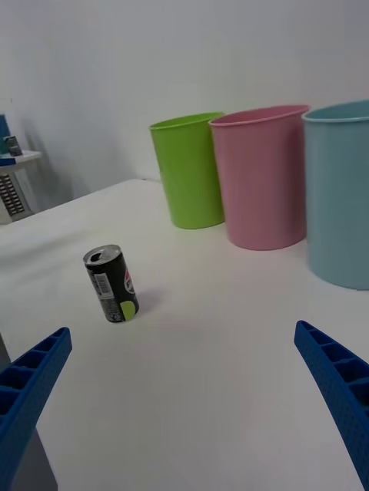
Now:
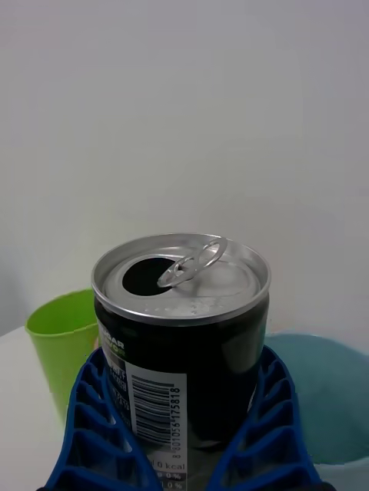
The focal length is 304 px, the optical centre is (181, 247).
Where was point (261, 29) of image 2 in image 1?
out of view
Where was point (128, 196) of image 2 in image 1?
[231, 18]
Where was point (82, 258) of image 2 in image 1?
[180, 100]
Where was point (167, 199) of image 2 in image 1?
[268, 10]
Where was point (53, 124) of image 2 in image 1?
out of view
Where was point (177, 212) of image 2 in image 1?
[277, 23]
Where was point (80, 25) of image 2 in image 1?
out of view
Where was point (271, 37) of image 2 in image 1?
out of view
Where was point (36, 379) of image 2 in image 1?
[141, 204]
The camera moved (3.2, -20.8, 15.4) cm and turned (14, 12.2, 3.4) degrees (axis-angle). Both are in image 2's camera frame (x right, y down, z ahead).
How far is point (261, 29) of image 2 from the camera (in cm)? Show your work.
Match in image 1: out of view, so can't triangulate
Depth by eye ≈ 33.5 cm
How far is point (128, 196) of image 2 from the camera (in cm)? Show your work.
Match in image 1: (231, 18)
Lens distortion: too large to triangulate
Depth by eye ≈ 53.8 cm
